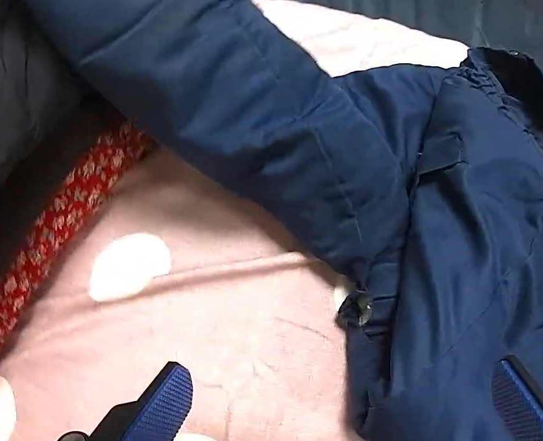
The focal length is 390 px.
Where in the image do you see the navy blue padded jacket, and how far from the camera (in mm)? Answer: x=500, y=205, 227 millimetres
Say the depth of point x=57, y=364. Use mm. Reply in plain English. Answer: About 265 millimetres from the camera.
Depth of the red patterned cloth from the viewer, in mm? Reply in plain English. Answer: 264 millimetres, roughly.
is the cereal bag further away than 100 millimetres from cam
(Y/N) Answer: I don't see the cereal bag anywhere in the frame.
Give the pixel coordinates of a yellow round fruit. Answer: This image doesn't seem to have a yellow round fruit in it.
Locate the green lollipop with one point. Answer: I can't see the green lollipop here.
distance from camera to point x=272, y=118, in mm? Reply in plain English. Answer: Approximately 230 millimetres.
